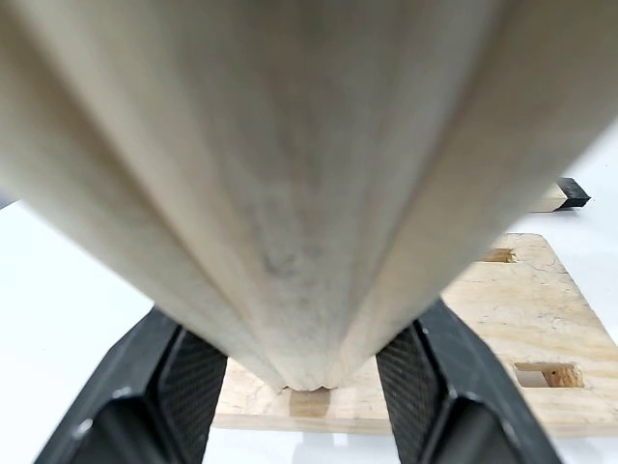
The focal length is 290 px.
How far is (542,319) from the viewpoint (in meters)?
0.148

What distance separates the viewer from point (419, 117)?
0.119 ft

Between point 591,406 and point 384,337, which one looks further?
point 591,406

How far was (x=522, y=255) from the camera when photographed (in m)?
0.178

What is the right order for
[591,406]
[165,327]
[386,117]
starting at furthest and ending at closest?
[591,406]
[165,327]
[386,117]

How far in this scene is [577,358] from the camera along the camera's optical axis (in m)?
0.134

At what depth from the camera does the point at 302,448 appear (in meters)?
0.134

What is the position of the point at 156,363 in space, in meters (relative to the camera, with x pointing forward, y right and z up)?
(0.057, -0.030, -0.023)

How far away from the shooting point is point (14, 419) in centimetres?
15.2

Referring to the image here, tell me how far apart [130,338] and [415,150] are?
0.212 feet

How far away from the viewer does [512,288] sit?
16.1cm

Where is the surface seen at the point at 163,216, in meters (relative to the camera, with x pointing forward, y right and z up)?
(0.045, -0.022, 0.005)

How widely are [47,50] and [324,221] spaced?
0.039 metres

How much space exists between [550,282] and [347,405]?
134 mm

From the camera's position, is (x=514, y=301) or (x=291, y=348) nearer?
(x=291, y=348)

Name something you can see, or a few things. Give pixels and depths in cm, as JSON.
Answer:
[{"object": "leg", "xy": [290, 193], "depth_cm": 4.1}]

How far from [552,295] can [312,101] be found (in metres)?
0.185

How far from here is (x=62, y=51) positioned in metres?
0.033
